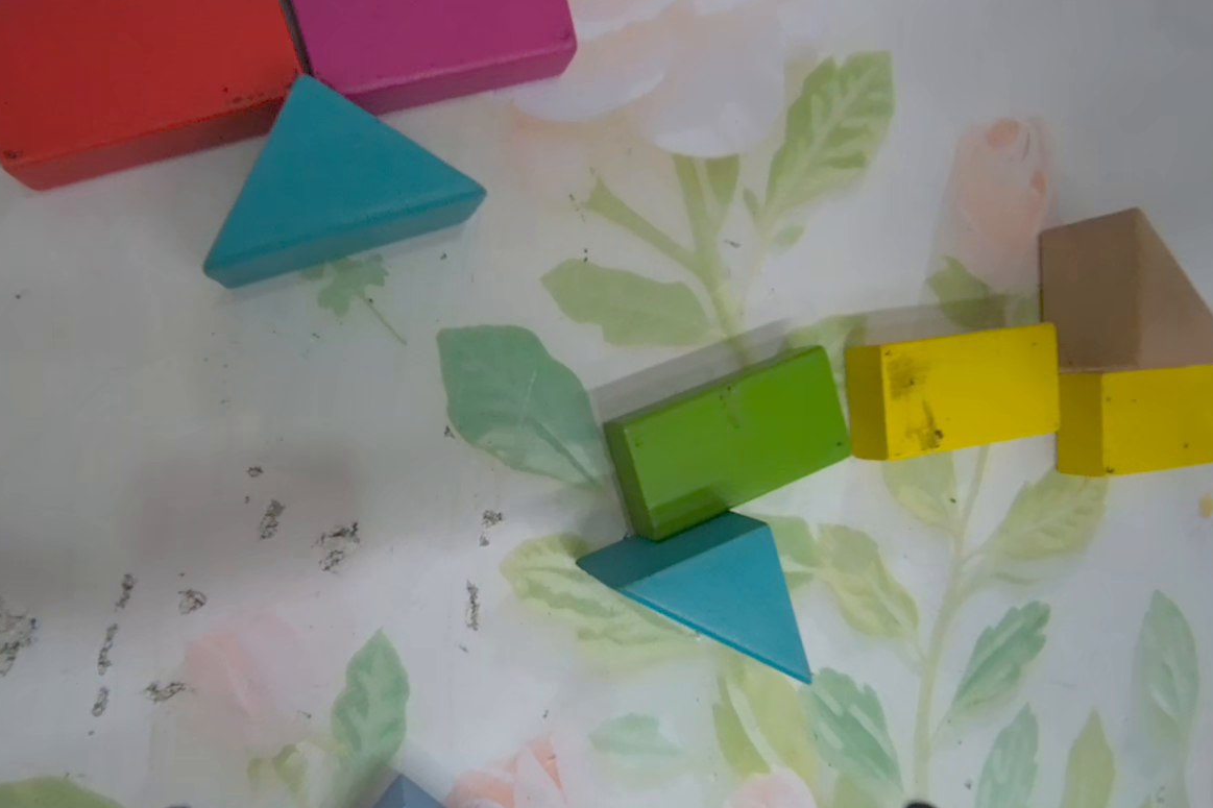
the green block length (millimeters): 63
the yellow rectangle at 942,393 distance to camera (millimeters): 194
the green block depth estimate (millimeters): 180
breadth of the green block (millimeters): 30
